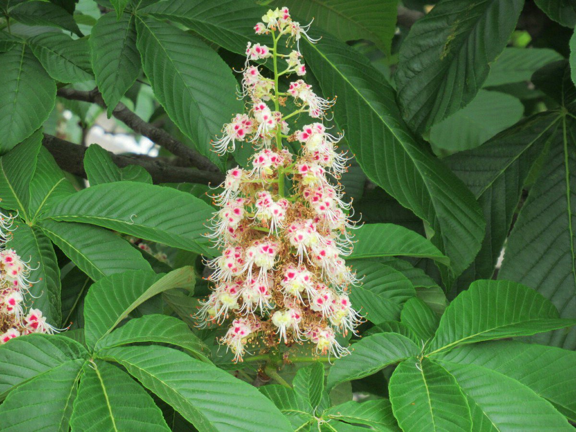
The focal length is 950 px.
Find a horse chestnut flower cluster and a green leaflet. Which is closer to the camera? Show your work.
Horse chestnut flower cluster: at (282, 212), depth ~ 50.9 cm
Green leaflet: at (141, 212), depth ~ 59.6 cm
Compare the depths: 50.9 < 59.6
Closer to the camera: horse chestnut flower cluster
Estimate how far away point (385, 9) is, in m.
0.759
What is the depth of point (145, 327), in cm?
52.2
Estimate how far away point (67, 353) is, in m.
0.504
